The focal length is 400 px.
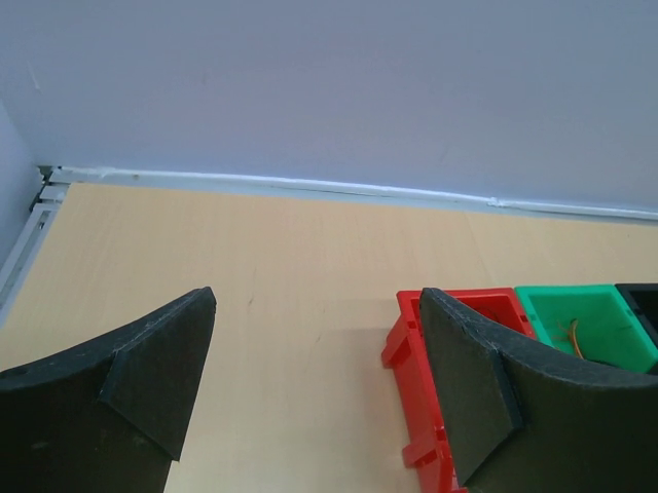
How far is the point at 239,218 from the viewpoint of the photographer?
0.481m

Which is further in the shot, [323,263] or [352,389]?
[323,263]

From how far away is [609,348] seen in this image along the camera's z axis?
40.7 centimetres

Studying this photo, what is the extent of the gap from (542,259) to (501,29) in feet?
0.942

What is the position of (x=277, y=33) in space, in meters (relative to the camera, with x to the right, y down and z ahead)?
(-0.054, -0.216, 0.394)

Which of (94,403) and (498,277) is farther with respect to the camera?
(498,277)

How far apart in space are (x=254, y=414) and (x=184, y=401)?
0.792ft

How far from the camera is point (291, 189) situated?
0.537m

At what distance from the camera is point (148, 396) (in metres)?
0.099

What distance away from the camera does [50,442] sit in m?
0.065

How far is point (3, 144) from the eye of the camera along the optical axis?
16.95 inches

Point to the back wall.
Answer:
(329, 83)

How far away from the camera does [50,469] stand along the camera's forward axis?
6.7 cm

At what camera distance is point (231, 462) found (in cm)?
31.8

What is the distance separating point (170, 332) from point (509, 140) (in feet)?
1.699

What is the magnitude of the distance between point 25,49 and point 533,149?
589mm

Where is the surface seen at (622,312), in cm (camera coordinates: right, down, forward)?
(28.7, 6.0, 39.3)

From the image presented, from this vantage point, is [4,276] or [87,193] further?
[87,193]
